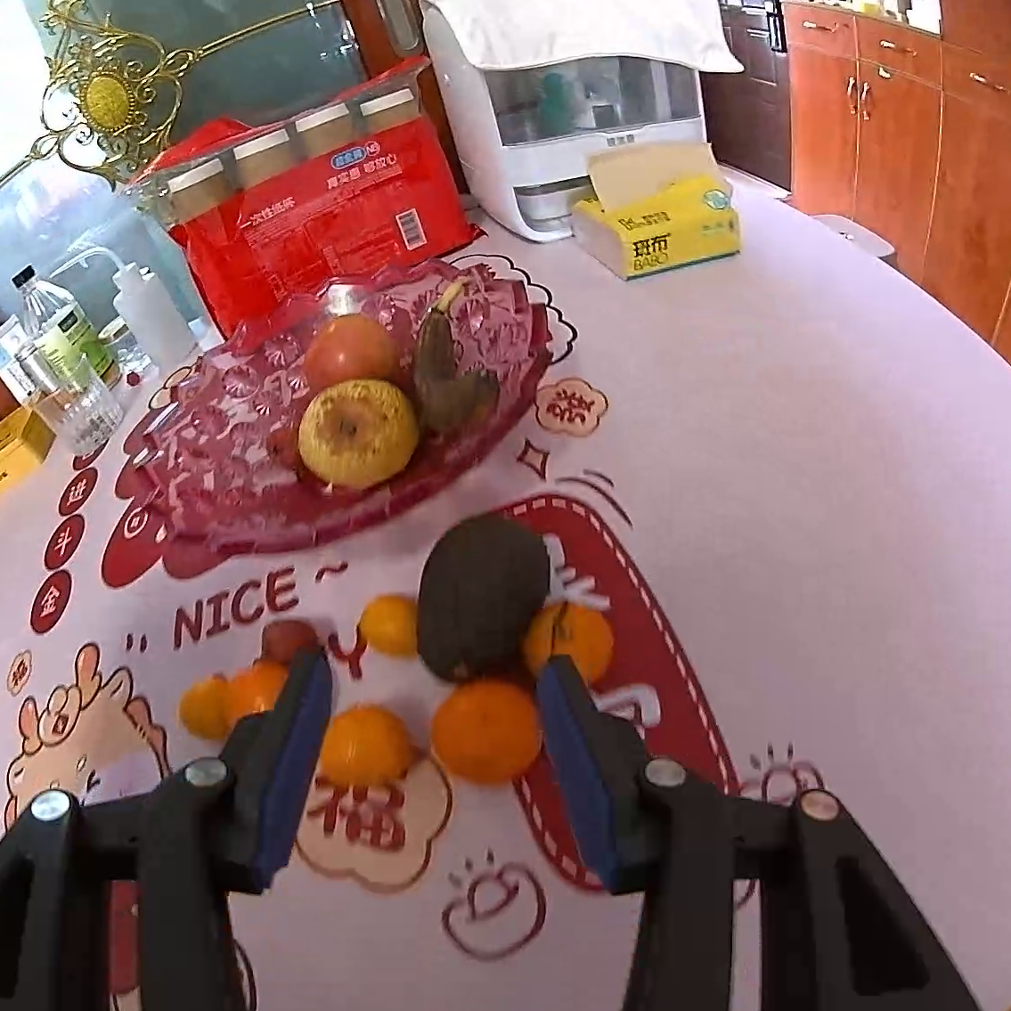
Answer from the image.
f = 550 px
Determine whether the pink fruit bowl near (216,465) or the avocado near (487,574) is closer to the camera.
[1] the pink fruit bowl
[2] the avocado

2

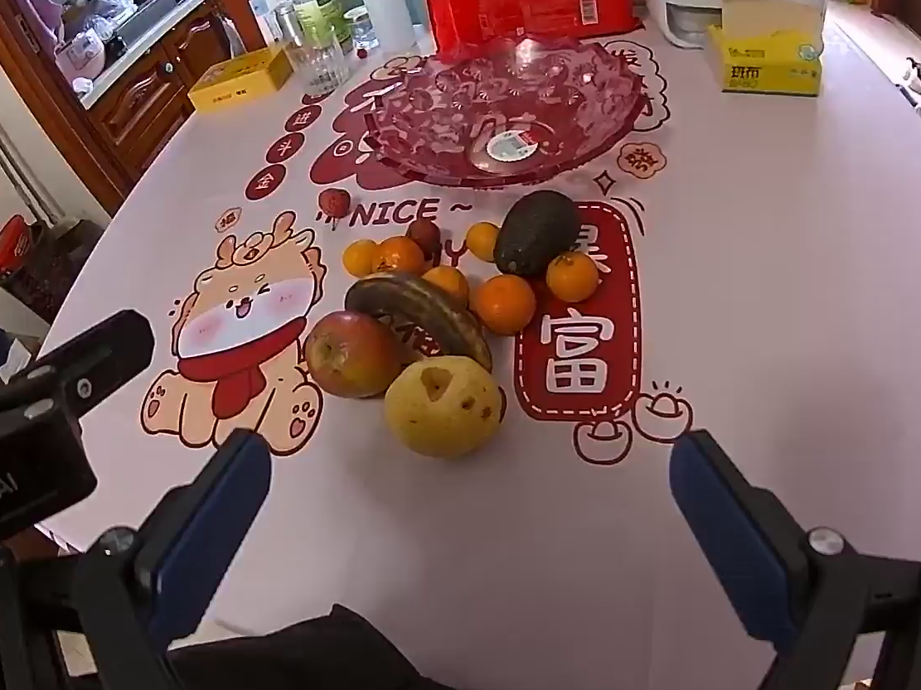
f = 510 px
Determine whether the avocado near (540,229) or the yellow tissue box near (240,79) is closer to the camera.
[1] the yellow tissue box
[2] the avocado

2

